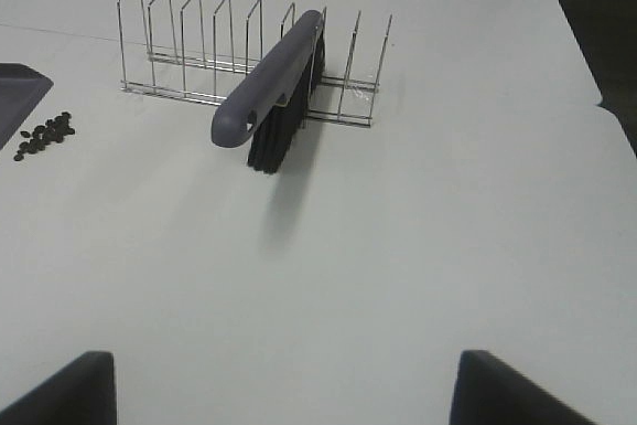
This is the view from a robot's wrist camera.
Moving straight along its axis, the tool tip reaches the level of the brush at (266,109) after 35.0cm.
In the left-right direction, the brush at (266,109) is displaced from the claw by 0.8cm to the left.
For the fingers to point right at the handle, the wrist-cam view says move up.
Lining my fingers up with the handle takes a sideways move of 0.6cm to the left.
